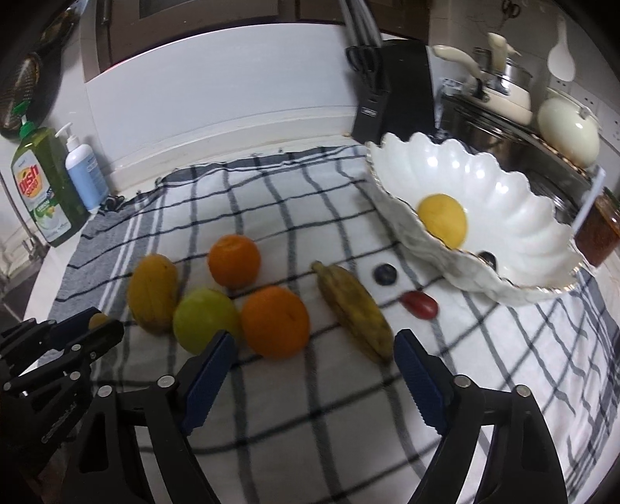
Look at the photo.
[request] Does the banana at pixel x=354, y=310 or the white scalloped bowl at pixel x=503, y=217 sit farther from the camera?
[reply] the white scalloped bowl
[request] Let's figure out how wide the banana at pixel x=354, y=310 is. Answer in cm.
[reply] 2.9 centimetres
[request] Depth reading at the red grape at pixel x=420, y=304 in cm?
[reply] 17.2 centimetres
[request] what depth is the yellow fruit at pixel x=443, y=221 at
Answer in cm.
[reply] 17.9 centimetres
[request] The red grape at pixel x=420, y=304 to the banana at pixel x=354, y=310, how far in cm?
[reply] 5.8 centimetres
